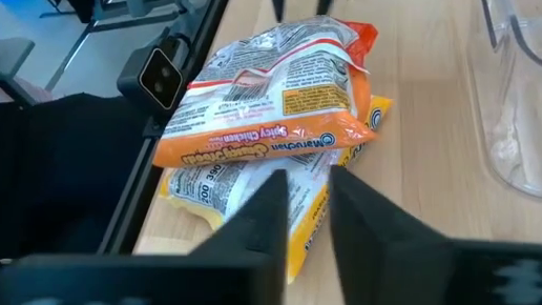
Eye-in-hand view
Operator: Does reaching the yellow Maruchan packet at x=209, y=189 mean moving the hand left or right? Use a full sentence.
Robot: In the photo, the yellow Maruchan packet at x=209, y=189 is found to the left of the gripper.
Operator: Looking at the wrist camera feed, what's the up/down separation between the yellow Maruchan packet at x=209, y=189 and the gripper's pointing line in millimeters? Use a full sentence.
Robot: The gripper's vertical error to the yellow Maruchan packet at x=209, y=189, expressed in its own frame, is 56 millimetres down.
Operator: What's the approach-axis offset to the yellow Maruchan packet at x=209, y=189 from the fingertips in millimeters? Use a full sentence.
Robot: The remaining forward travel before the fingers are even with the yellow Maruchan packet at x=209, y=189 is 91 millimetres.
